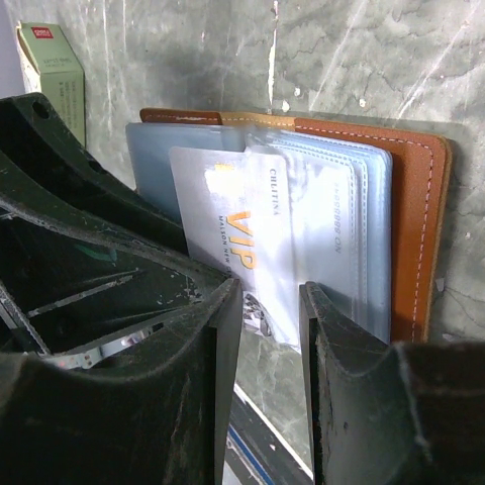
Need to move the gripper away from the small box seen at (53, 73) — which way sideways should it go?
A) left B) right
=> B) right
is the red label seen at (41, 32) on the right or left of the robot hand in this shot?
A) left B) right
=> A) left
